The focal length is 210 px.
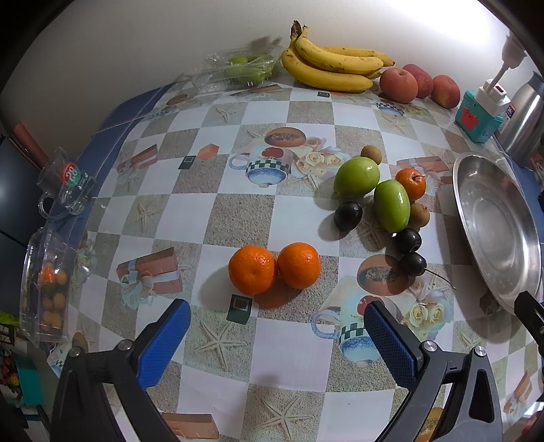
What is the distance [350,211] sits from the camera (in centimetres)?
17.6

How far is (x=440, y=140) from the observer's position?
9.06 inches

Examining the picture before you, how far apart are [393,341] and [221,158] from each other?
0.852ft

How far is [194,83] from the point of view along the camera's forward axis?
313mm

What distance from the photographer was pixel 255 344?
6.43 inches

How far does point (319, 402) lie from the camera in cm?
13.7

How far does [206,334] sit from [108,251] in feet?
0.60

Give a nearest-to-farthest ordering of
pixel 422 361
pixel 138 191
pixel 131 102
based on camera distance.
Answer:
1. pixel 422 361
2. pixel 138 191
3. pixel 131 102

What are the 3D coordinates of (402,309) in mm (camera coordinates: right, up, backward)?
(116, -64, -158)

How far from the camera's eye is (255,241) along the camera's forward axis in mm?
200

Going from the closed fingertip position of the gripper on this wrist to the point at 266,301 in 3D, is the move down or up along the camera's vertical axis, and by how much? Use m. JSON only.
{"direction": "down", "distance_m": 0.020}

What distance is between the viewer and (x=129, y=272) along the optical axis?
0.20 metres

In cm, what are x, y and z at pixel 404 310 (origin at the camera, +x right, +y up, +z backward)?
(11.8, -6.6, -15.7)

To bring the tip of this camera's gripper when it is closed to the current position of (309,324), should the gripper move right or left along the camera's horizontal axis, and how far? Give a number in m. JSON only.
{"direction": "right", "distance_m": 0.029}

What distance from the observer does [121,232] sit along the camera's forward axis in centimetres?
22.5

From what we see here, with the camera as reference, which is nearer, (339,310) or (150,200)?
(339,310)

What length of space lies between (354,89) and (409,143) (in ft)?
0.46

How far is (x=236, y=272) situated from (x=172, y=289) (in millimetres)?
84

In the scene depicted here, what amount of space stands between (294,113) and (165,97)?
34.4cm

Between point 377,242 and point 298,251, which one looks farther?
point 377,242

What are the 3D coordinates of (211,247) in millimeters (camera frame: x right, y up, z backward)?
(-64, -8, -203)

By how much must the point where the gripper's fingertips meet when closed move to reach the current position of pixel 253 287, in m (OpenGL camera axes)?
(-0.017, -0.002, -0.027)

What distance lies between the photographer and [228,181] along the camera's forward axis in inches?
9.16

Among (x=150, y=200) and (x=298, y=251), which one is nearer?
(x=298, y=251)

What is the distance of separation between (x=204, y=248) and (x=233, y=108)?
23.9cm

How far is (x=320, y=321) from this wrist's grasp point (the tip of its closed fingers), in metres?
0.06

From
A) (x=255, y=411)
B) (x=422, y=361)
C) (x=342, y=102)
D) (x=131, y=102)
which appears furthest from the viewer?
(x=131, y=102)
